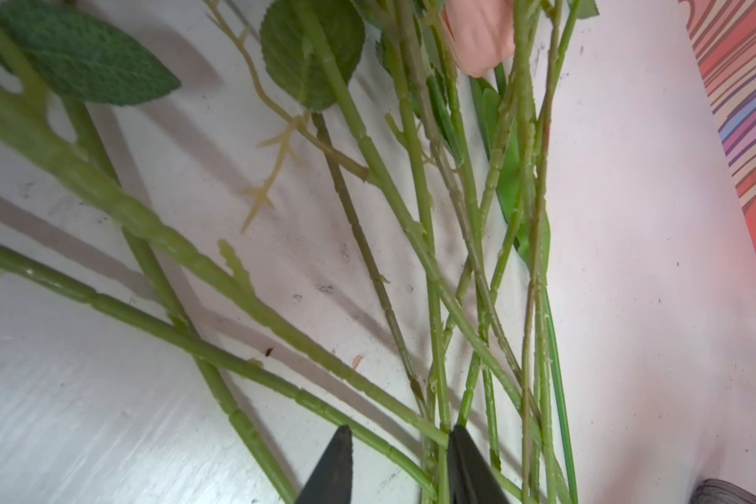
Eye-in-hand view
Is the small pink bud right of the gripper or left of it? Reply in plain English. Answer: Horizontally, the small pink bud is offset from the gripper to the right.
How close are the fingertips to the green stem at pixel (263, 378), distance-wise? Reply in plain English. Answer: The Euclidean distance from the gripper fingertips to the green stem at pixel (263, 378) is 6.0 cm.
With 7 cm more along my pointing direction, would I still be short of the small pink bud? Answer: yes
